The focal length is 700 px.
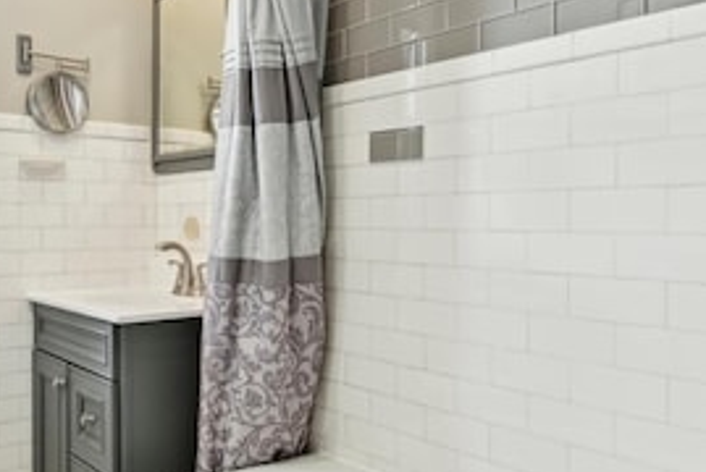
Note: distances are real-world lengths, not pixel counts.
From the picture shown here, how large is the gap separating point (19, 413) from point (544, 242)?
1.71 metres

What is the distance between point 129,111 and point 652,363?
6.00 ft

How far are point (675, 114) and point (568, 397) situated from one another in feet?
1.85

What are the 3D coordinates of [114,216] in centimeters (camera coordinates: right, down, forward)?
(-87, -7, 243)

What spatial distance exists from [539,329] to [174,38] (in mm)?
1620

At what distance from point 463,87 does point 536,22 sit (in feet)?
0.66

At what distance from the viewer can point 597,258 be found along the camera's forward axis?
1.49m

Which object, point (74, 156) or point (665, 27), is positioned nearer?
point (665, 27)

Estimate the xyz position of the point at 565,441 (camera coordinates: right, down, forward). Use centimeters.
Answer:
(39, 40, 154)

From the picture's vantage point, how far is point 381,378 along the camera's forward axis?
1838 millimetres

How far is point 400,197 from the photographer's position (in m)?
1.80

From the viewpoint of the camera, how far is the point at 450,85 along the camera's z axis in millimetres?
1701

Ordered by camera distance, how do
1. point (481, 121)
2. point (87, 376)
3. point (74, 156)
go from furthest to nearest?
point (74, 156) > point (87, 376) > point (481, 121)

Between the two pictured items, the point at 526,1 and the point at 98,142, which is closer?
the point at 526,1

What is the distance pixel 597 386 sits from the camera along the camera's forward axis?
4.92 feet

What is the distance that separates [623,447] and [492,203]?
1.71 ft

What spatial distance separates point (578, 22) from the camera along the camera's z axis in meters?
1.51

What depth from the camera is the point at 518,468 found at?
1.61 meters

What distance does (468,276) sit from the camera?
5.51 feet

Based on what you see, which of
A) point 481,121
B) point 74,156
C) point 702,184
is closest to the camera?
point 702,184

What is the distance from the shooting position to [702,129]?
1.37 meters

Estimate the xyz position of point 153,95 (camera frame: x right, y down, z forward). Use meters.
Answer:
(-0.76, -0.53, 2.54)

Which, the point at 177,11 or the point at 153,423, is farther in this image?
the point at 177,11
